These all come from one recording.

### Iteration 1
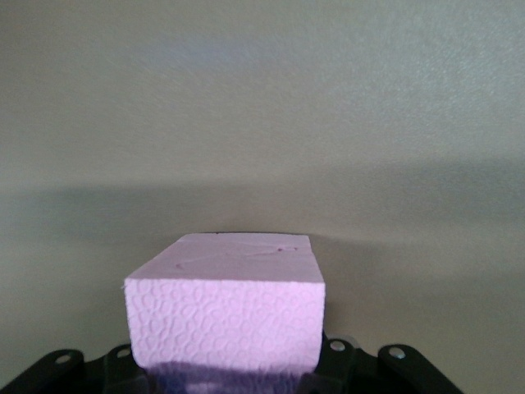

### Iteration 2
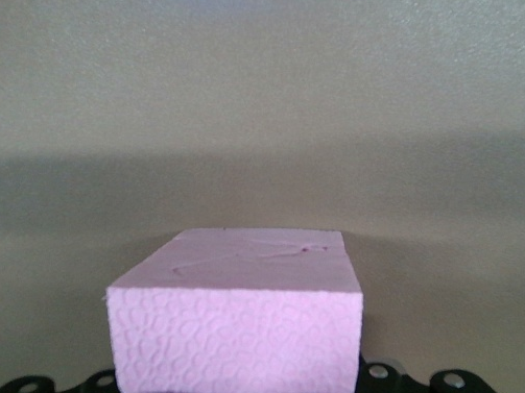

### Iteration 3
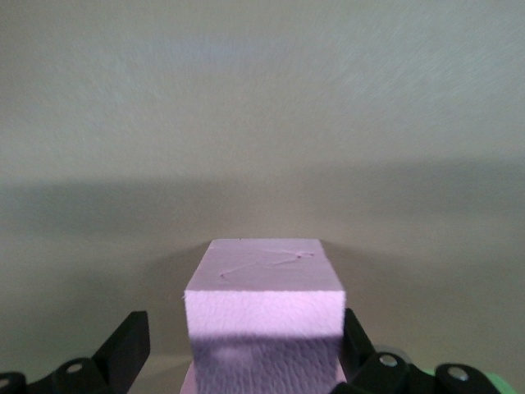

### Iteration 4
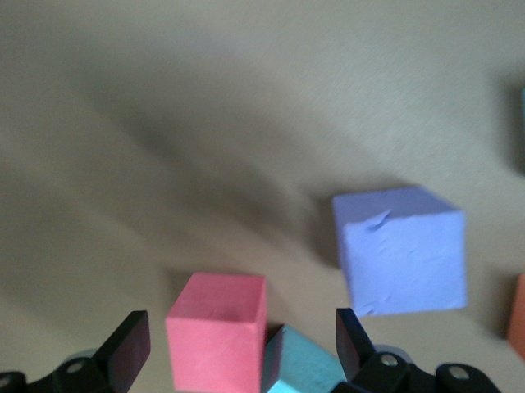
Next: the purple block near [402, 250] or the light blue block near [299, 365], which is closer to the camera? The purple block.
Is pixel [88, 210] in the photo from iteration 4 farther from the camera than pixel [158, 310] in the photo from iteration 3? Yes.
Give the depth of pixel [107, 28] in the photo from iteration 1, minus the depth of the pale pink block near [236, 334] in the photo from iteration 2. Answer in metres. 0.053 meters.
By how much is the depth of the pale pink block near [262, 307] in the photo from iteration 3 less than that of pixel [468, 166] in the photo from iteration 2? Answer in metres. 0.024 meters.
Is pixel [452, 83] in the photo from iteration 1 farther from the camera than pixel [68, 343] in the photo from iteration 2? No.
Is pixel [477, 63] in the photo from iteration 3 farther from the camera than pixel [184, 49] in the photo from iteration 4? No.
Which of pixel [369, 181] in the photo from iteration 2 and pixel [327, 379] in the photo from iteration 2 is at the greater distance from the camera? Pixel [369, 181] in the photo from iteration 2.
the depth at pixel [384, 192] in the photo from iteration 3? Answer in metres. 0.179 meters.
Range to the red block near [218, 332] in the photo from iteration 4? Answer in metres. 0.198 meters.
